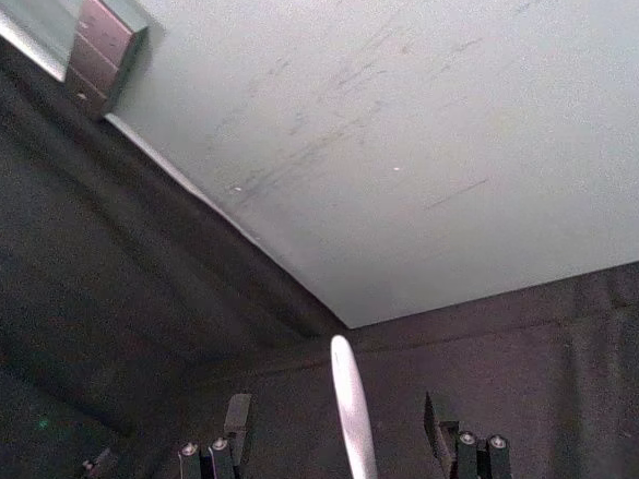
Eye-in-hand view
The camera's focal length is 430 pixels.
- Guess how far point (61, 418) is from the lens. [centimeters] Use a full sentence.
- Point (61, 418) sits 76.3 cm from the camera.
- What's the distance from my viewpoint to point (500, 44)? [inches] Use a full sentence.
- Point (500, 44) sits 20.6 in from the camera.
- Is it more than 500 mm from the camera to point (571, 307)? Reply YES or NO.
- NO
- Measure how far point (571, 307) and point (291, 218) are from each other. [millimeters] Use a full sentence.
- A string stretched from point (571, 307) to point (291, 218) would measure 643 mm.
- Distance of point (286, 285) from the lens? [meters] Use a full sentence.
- From the lens, point (286, 285) is about 1.006 m away.
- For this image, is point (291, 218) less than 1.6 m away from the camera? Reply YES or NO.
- YES
